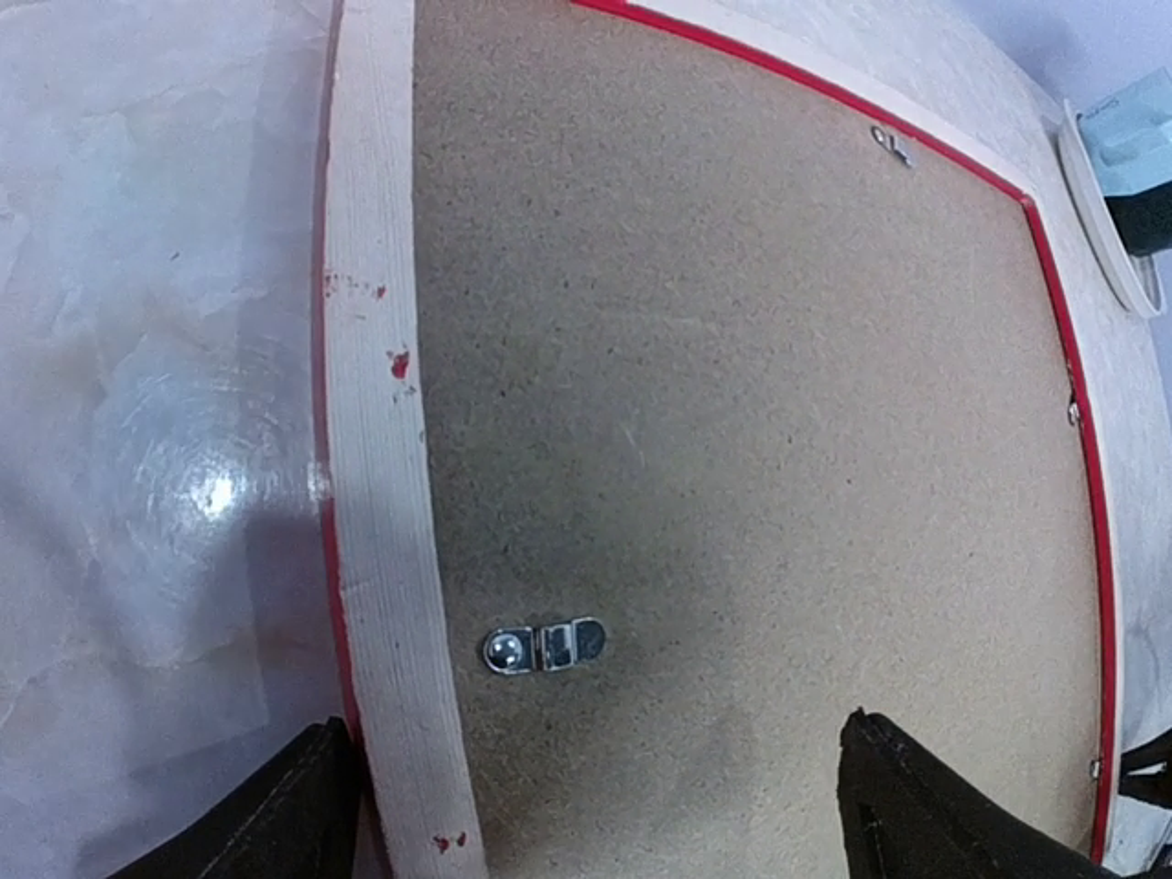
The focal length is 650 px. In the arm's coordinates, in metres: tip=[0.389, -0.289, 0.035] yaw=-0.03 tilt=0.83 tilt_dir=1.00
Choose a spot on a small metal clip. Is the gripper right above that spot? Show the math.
Small metal clip: pixel (563, 645)
Where the gripper would land: (539, 735)
Gap right in the picture ≈ 0.004 m
Gap up in the picture ≈ 0.017 m
Picture right, in the arm's axes = (cos(yaw), sin(yaw)) = (cos(-0.03), sin(-0.03)) = (1.000, -0.030)
Picture up, in the arm's axes = (-sin(yaw), cos(yaw)) = (0.030, 1.000)
Move = gap right × picture right + gap up × picture up = 0.004 × (1.000, -0.030) + 0.017 × (0.030, 1.000) = (0.005, 0.017) m
Goal = tip + move = (0.389, -0.289) + (0.005, 0.017) = (0.394, -0.272) m
Distance to move = √(0.005² + 0.017²) = 0.018 m
Lined up (within 0.02 m)? 0.018 < 0.02, so yes
